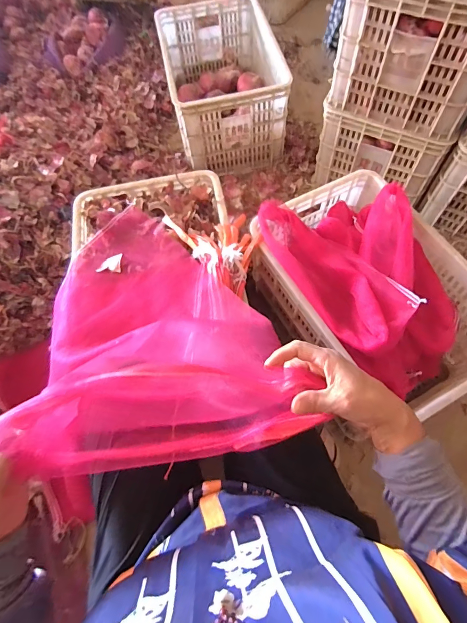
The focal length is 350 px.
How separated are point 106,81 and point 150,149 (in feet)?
1.493

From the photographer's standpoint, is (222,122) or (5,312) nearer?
(5,312)

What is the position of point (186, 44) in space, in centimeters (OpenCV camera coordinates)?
(-18.0, -102.1, 132.4)

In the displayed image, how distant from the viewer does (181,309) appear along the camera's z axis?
70.3 cm

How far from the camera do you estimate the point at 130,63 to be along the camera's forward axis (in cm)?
145.5

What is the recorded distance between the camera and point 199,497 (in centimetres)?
48.6

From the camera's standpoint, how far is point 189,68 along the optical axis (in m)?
1.399

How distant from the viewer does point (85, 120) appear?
130.7 cm

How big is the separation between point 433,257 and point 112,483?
774 millimetres

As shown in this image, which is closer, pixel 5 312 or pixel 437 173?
pixel 5 312

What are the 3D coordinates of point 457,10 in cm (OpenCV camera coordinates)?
(43.5, -58.6, 66.3)

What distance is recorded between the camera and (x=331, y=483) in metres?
0.574

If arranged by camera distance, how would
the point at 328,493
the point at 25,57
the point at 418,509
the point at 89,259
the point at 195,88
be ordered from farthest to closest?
the point at 25,57, the point at 195,88, the point at 89,259, the point at 328,493, the point at 418,509

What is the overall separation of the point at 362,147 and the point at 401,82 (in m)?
0.198

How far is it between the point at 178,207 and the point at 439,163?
739 millimetres

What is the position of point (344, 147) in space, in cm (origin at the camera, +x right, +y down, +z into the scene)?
(33.0, -48.6, 102.6)

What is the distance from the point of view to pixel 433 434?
855mm

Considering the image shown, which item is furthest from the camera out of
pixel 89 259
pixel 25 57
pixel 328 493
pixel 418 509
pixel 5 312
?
pixel 25 57

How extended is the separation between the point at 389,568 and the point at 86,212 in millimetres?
877

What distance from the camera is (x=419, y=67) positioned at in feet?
2.528

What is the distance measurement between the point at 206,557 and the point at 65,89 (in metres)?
1.691

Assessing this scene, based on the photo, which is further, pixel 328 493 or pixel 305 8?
pixel 305 8

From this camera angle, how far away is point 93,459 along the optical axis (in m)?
0.396
